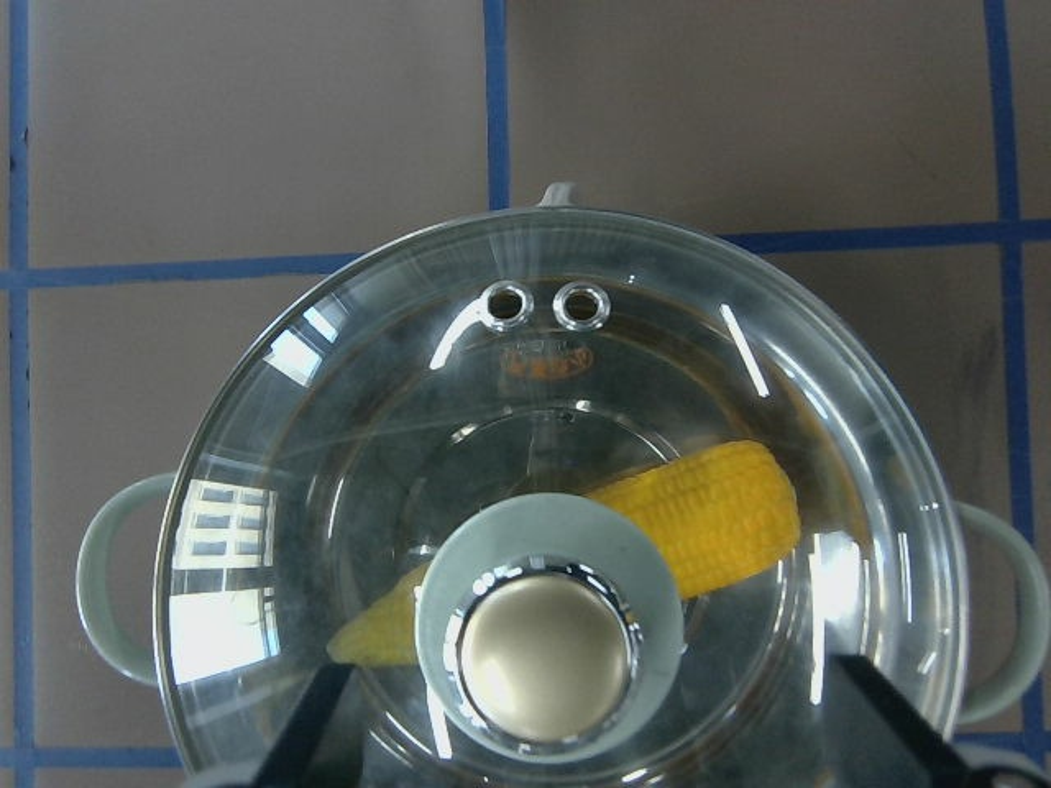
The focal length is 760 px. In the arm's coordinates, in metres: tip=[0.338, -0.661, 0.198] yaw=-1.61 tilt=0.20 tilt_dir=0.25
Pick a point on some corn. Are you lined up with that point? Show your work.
Corn: pixel (716, 509)
Going straight down, the gripper lands at: (586, 664)
Error right in the picture ≈ 0.047 m
Error up in the picture ≈ 0.028 m
Picture right, in the arm's axes = (cos(yaw), sin(yaw)) = (cos(-1.61), sin(-1.61)) = (-0.039, -0.999)
Picture up, in the arm's axes = (-sin(yaw), cos(yaw)) = (0.999, -0.039)
Move = error right × picture right + error up × picture up = 0.047 × (-0.039, -0.999) + 0.028 × (0.999, -0.039) = (0.026, -0.048) m
Target = tip + move = (0.338, -0.661) + (0.026, -0.048) = (0.364, -0.709) m
Length of the move = √(0.026² + (-0.048)²) = 0.055 m
Lined up (within 0.02 m)? 0.055 ≥ 0.02, so no
